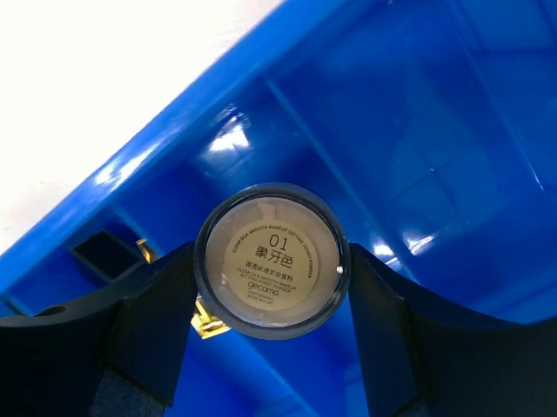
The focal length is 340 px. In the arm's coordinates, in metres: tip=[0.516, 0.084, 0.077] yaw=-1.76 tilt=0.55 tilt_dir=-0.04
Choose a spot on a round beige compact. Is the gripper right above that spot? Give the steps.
Round beige compact: pixel (271, 259)
Going straight down, the gripper lands at: (272, 249)
Gap right in the picture ≈ 0.003 m
Gap up in the picture ≈ 0.009 m, after correcting for the viewing angle (in raw pixels, the point is below the landing spot)
Picture right, in the arm's axes = (cos(yaw), sin(yaw)) = (cos(-1.76), sin(-1.76)) = (-0.188, -0.982)
Picture up, in the arm's axes = (-sin(yaw), cos(yaw)) = (0.982, -0.188)
Move = gap right * picture right + gap up * picture up = 0.003 * (-0.188, -0.982) + 0.009 * (0.982, -0.188) = (0.008, -0.005) m
Goal = tip + move = (0.516, 0.084) + (0.008, -0.005) = (0.524, 0.079) m
Length of the move = sqrt(0.008^2 + (-0.005)^2) = 0.009 m
Lined up (within 0.02 m)? 0.009 < 0.02, so yes
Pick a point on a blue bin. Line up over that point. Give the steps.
Blue bin: pixel (418, 104)
Going straight down, the gripper lands at: (272, 249)
Gap right in the picture ≈ 0.068 m
Gap up in the picture ≈ 0.059 m
Picture right, in the arm's axes = (cos(yaw), sin(yaw)) = (cos(-1.76), sin(-1.76)) = (-0.188, -0.982)
Picture up, in the arm's axes = (-sin(yaw), cos(yaw)) = (0.982, -0.188)
Move = gap right * picture right + gap up * picture up = 0.068 * (-0.188, -0.982) + 0.059 * (0.982, -0.188) = (0.045, -0.078) m
Goal = tip + move = (0.516, 0.084) + (0.045, -0.078) = (0.561, 0.006) m
Length of the move = sqrt(0.045^2 + (-0.078)^2) = 0.090 m
Lined up to begin with (within 0.02 m)? 0.090 >= 0.02, so no
